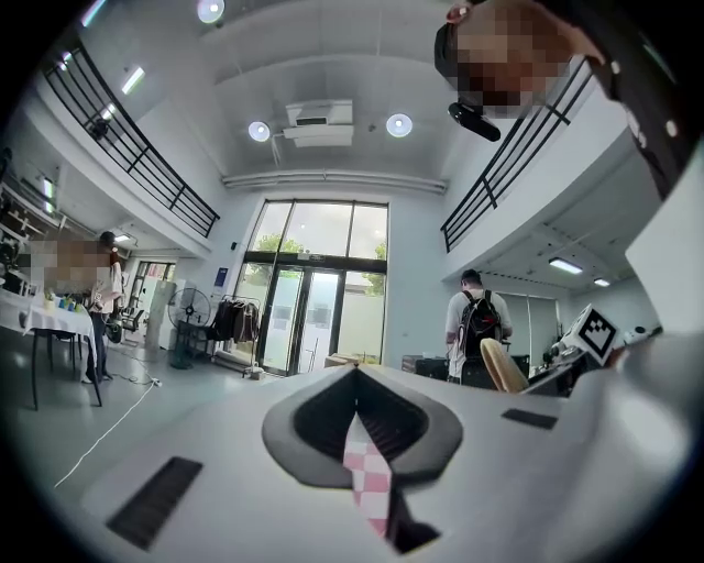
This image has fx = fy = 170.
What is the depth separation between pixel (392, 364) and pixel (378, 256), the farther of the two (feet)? 2.7 ft
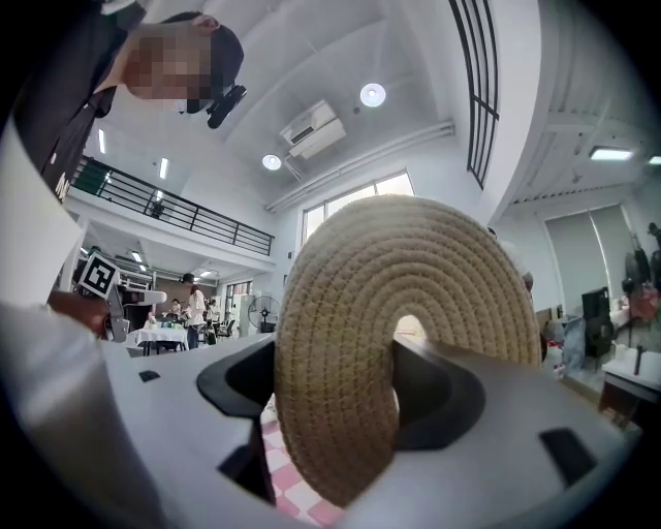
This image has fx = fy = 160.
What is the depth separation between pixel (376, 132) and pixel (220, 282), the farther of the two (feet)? 14.1 ft
